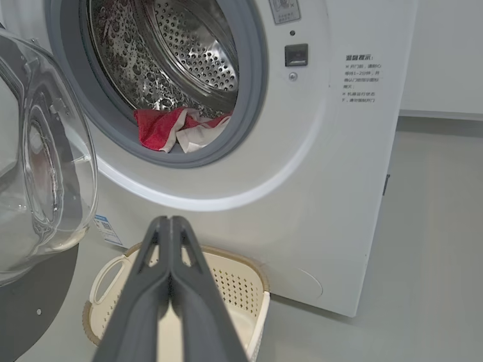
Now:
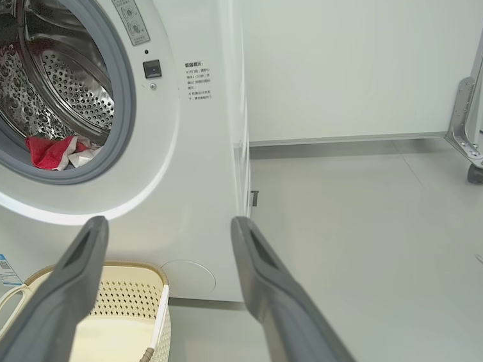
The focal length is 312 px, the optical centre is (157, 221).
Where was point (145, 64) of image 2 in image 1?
[287, 48]
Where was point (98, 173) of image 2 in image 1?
[209, 162]
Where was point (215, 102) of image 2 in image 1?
[379, 106]
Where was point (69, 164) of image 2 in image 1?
[176, 143]
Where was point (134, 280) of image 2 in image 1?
[230, 271]
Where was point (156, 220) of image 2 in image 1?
[267, 220]
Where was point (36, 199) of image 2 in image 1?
[140, 176]
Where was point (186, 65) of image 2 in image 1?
[347, 58]
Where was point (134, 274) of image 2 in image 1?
[231, 266]
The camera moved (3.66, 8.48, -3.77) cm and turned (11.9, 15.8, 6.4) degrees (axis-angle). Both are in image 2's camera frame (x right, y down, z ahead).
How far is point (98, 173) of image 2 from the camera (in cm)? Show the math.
In image 1: (209, 162)
Lens distortion: small
Corrected for the turn = (209, 162) rotated by (-11.9, -15.8, -6.4) degrees = (119, 227)
Parallax in y = 227 - 173 = 54 px
Pixels from centre = 227 - 221 = 6 px
Depth = (focal length * move down - pixels from centre * move ahead) / parallax = (312 * 8.48 - 6 * (-3.77)) / 54 = (2645.76 - (-22.62)) / 54 = 2668.38 / 54 = 49.4 cm
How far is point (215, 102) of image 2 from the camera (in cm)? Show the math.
In image 1: (379, 106)
Lens distortion: too large to triangulate
Depth ≈ 37.1 cm
